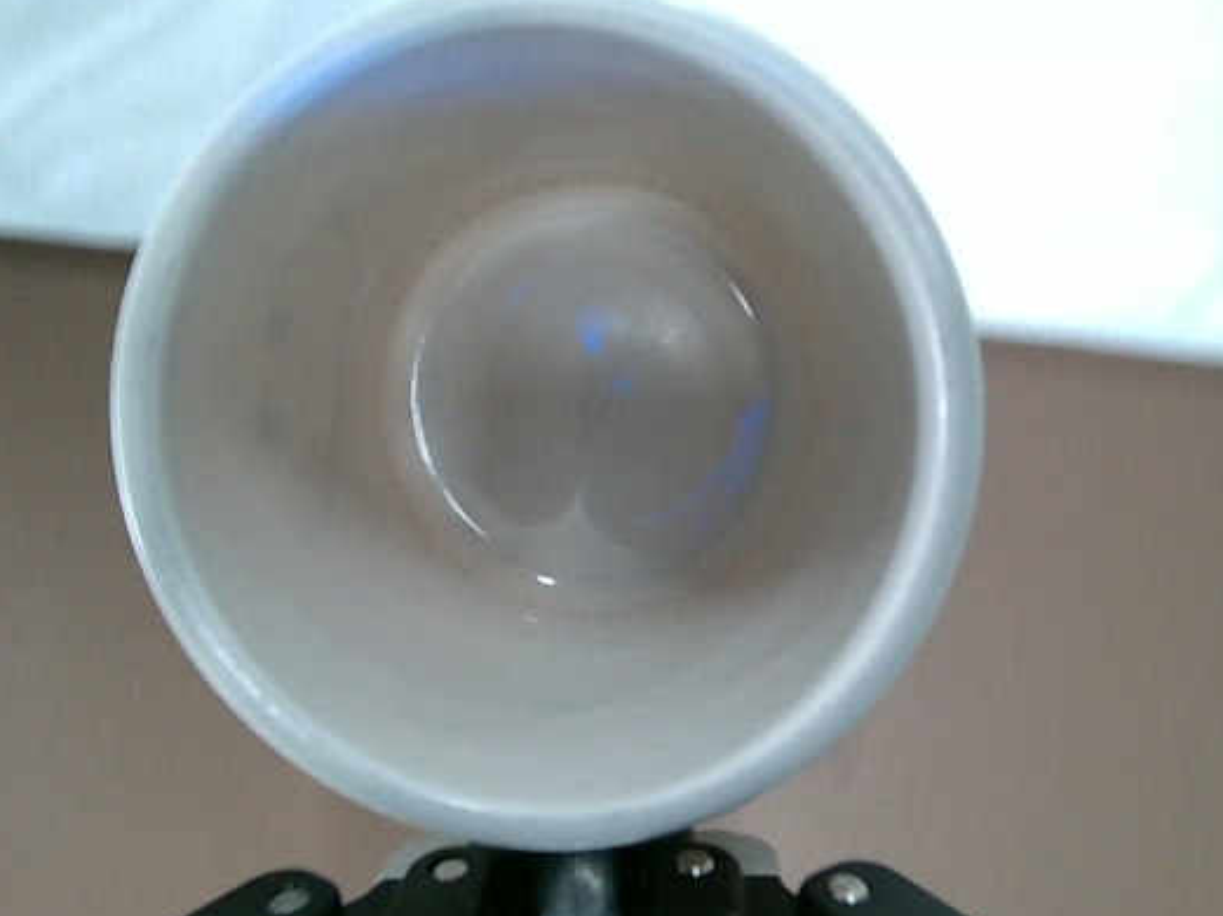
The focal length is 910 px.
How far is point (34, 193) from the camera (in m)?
0.211
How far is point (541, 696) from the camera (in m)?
0.131
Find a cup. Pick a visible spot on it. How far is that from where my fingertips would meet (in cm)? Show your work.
Where the fingertips would meet: pixel (596, 790), depth ≈ 16.4 cm
Cup: pixel (548, 402), depth ≈ 17.5 cm
Forward = object depth − fingertip depth = 17.5 − 16.4 = 1.1 cm
Right of the fingertips ≈ -1.0 cm
Down from the fingertips ≈ -7.1 cm
Distance = √(forward² + right² + down²) = √(1.1² + (-1.0)² + (-7.1)²) = 7.3 cm
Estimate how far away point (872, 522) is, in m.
0.131
